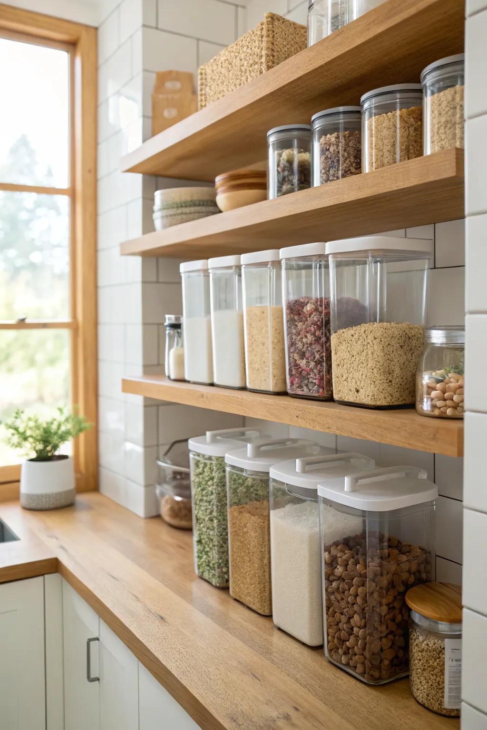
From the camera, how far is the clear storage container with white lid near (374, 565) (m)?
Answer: 1.31
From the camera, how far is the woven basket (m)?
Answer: 1.58
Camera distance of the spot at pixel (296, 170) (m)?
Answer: 1.49
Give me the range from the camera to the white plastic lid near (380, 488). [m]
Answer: 1.36
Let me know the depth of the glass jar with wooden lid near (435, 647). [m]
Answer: 1.27
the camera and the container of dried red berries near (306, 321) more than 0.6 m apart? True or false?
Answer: true
